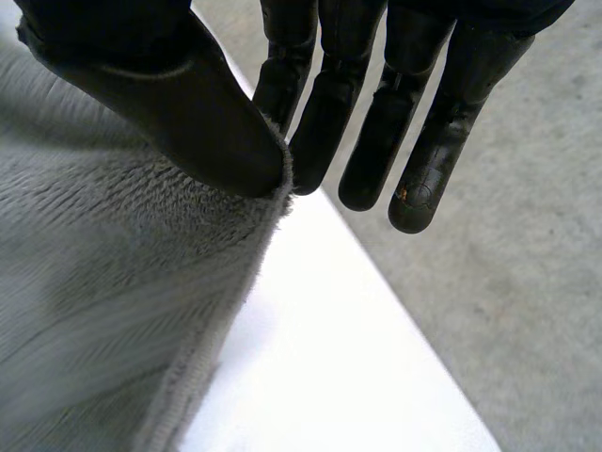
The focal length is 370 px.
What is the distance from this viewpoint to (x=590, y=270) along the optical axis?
1.718 ft

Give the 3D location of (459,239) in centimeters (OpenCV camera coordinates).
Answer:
(26.5, 2.8, 60.6)

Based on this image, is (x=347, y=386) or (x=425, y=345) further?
(x=425, y=345)

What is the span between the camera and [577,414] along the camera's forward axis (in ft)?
1.84

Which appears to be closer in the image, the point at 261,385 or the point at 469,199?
the point at 261,385

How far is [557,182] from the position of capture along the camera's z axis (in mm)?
526

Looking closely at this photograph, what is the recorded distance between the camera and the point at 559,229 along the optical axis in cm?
53.4

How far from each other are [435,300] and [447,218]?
0.479 feet

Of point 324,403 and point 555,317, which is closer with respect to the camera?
point 324,403

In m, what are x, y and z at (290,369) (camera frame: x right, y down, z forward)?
(-0.008, 0.152, 0.384)

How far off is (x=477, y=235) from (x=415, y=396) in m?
0.27

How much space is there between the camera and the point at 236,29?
765 millimetres

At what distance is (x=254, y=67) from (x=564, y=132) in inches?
21.90

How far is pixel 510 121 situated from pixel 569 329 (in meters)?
0.32

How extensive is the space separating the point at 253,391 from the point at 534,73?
1.819ft

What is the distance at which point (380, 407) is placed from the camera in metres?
0.45

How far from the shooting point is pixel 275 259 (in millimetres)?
494

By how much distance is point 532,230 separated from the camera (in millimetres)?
551

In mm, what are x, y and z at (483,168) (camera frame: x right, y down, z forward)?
(288, -85, 572)

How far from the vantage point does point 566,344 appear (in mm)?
553

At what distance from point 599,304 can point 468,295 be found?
17.2cm
